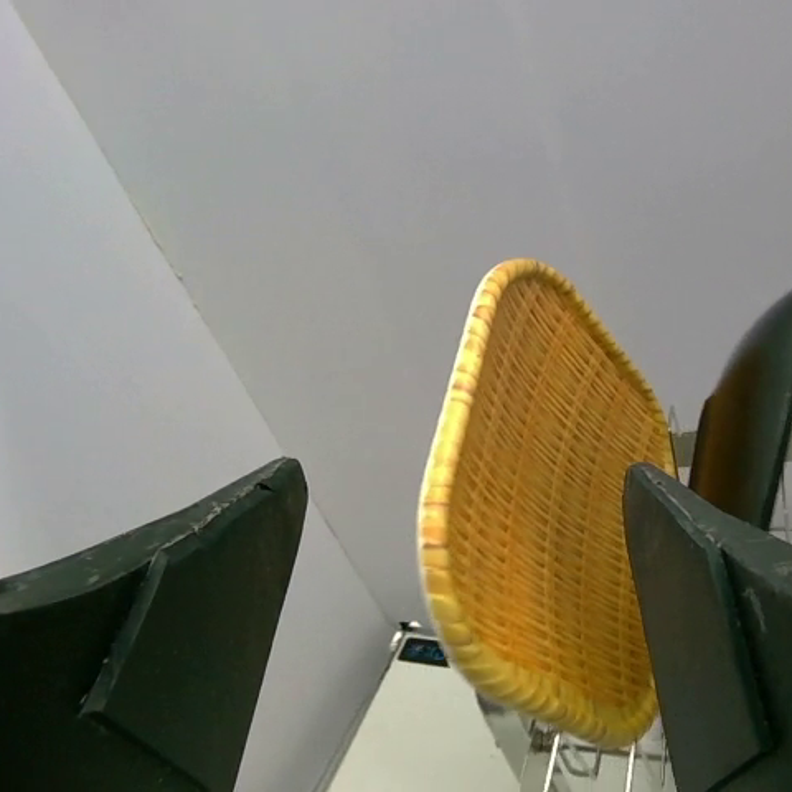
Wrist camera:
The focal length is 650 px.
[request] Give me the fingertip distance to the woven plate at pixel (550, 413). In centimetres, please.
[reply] Roughly 14.1 cm.
